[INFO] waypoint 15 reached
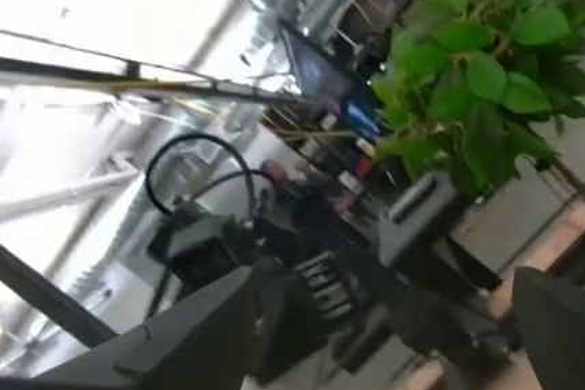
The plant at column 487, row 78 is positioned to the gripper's right.
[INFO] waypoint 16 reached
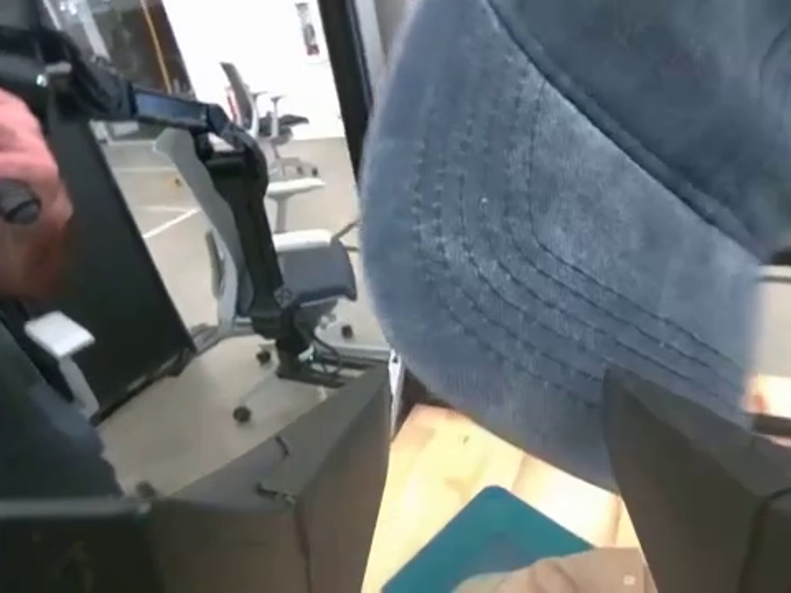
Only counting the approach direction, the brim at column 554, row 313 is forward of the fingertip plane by 12mm.
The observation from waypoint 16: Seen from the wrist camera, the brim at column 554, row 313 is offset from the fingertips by 12mm to the right.
